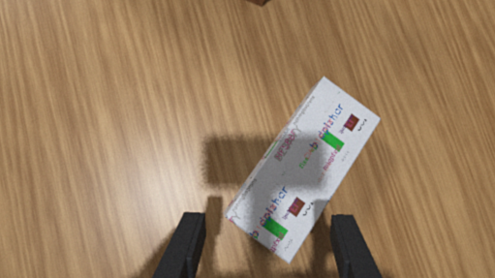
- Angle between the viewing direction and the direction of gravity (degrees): 9
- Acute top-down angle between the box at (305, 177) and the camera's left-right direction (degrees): 54
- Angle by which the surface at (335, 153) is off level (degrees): 0
